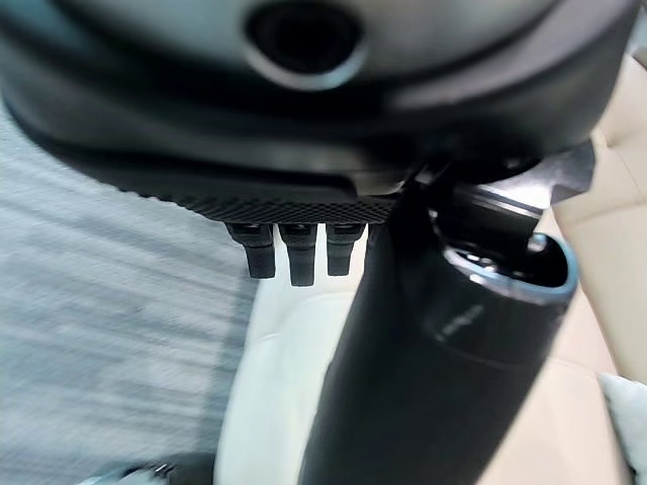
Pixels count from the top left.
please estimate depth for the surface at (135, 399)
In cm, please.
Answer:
The surface at (135, 399) sits about 53.8 cm away.
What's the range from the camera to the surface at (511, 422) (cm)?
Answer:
7.3 cm, roughly.
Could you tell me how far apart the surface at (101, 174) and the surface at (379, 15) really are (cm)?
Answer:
~6.0 cm
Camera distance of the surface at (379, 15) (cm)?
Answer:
I'd estimate 4.3 cm.
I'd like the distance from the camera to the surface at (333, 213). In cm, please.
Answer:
The camera is 8.0 cm from the surface at (333, 213).
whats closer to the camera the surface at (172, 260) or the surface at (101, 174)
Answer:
The surface at (101, 174), I think.
